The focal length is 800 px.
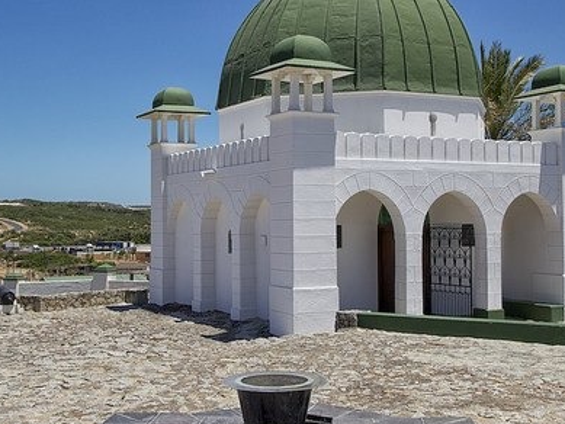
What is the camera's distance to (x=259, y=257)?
56.4 feet

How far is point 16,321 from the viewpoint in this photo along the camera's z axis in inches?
697

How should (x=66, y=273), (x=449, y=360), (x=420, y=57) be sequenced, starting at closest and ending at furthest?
(x=449, y=360)
(x=420, y=57)
(x=66, y=273)

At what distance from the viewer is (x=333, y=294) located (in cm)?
1493

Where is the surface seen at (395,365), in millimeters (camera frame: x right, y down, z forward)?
(1686, 2277, 11957)

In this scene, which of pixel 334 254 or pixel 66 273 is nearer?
pixel 334 254

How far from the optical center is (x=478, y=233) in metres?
16.6

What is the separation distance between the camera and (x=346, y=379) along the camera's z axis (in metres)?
11.1

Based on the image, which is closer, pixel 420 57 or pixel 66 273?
pixel 420 57

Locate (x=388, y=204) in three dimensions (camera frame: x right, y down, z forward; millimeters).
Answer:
(2111, -161, 15913)

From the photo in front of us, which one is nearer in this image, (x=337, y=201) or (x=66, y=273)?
(x=337, y=201)

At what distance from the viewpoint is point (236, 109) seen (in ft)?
62.7

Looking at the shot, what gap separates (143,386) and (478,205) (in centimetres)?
849

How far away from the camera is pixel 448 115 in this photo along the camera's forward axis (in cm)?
1771

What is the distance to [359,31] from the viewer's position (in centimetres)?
1750

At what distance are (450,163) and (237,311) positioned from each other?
542cm

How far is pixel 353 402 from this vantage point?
979 cm

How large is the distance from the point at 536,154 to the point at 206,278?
7.89 metres

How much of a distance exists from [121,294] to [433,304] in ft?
26.8

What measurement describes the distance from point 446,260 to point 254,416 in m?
12.1

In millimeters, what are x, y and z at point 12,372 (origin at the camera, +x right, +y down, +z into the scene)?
(-4059, 2409, 12091)

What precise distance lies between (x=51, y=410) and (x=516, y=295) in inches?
465

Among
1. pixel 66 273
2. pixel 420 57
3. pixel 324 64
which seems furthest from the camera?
pixel 66 273
